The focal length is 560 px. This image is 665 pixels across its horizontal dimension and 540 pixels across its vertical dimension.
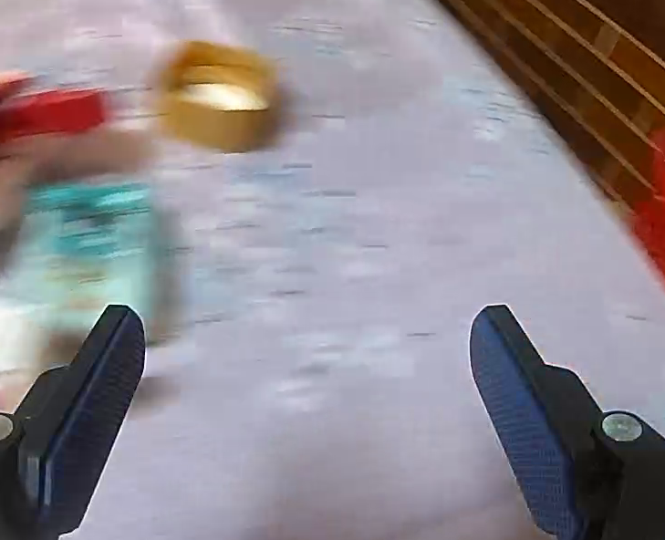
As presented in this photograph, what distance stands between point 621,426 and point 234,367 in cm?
17.7

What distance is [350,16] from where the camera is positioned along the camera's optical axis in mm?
438

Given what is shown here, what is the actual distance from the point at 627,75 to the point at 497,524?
70.6 cm

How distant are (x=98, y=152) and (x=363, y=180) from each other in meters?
0.151

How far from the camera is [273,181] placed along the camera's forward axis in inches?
11.85

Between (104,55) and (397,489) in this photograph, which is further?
(104,55)

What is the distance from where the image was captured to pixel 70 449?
0.078 m

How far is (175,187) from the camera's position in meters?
0.283

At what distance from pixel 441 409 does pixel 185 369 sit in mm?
111

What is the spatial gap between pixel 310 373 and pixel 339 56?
25.5 centimetres

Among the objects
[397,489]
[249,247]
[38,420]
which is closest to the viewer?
[38,420]

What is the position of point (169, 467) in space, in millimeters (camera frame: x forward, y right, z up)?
(199, -60, -77)

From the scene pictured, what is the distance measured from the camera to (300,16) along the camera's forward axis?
422 mm

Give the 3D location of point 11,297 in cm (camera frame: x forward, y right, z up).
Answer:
(22.0, -14.1, -1.8)

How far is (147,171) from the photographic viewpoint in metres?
0.285

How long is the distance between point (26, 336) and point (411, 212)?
0.208 meters

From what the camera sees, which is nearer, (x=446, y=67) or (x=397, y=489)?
(x=397, y=489)

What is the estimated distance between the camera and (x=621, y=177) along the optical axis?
0.761m

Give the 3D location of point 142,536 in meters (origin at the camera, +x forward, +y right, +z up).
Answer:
(0.180, -0.066, -0.100)

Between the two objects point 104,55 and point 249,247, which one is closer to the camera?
point 249,247

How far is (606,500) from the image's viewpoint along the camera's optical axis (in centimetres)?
6.9

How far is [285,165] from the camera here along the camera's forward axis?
311 mm

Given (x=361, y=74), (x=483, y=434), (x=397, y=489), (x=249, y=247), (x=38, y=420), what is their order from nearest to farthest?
(x=38, y=420), (x=397, y=489), (x=483, y=434), (x=249, y=247), (x=361, y=74)
